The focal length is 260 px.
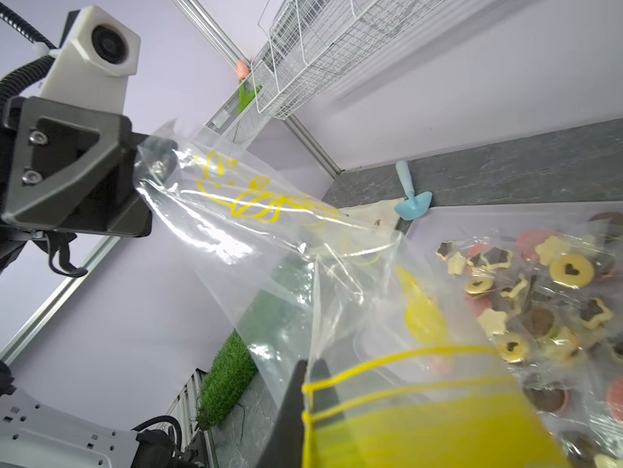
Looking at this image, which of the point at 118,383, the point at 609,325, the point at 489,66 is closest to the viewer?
the point at 609,325

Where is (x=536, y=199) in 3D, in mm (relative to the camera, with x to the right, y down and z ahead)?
(306, -44, 360)

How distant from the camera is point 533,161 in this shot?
39.1 cm

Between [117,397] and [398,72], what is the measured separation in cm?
93.2

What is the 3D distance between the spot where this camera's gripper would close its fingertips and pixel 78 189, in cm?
13.8

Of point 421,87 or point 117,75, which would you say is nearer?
point 117,75

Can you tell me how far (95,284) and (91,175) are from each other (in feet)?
2.08

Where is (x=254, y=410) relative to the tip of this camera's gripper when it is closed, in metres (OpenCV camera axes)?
(-0.106, 0.261, 0.402)

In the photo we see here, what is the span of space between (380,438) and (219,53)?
0.88 m

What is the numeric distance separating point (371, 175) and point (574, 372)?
21.56 inches

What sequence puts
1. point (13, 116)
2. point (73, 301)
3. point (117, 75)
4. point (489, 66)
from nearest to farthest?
1. point (13, 116)
2. point (117, 75)
3. point (489, 66)
4. point (73, 301)

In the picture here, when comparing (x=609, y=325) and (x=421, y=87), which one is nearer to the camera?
(x=609, y=325)

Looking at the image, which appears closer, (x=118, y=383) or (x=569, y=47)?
(x=569, y=47)

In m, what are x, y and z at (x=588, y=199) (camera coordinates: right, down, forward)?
(0.328, -0.038, 0.315)

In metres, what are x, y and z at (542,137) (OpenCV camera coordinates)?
(0.353, -0.138, 0.404)

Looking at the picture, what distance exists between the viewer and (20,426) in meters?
0.34

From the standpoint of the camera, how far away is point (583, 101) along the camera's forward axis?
1.152 feet

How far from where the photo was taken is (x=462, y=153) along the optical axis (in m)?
0.51

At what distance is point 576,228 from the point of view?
0.961 feet

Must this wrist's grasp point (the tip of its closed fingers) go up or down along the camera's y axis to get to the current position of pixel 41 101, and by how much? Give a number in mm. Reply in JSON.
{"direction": "up", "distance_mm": 112}

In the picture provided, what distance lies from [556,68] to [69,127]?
1.705 feet

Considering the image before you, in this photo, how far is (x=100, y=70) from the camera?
0.15 meters

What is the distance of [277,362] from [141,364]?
0.71 m

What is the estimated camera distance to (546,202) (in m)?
0.35

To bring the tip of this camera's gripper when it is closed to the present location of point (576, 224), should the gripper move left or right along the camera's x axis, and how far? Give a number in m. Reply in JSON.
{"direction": "right", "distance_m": 0.296}

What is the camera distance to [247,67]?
2.293 ft

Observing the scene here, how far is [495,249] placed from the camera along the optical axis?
0.34 meters
